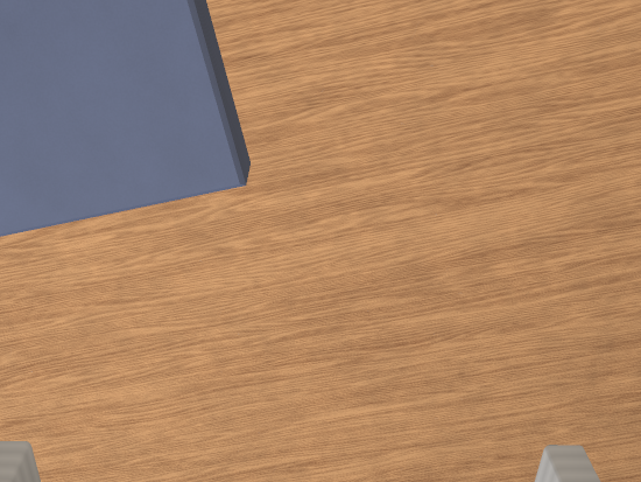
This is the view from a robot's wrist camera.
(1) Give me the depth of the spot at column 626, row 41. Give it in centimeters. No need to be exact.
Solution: 88 cm
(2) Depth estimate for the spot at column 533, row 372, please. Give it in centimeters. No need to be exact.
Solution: 114 cm
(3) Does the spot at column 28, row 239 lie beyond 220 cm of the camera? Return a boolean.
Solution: False
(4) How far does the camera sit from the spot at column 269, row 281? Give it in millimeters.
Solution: 1037 mm
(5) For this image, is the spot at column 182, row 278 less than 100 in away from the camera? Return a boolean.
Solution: True
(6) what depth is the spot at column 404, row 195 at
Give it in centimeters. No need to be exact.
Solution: 97 cm
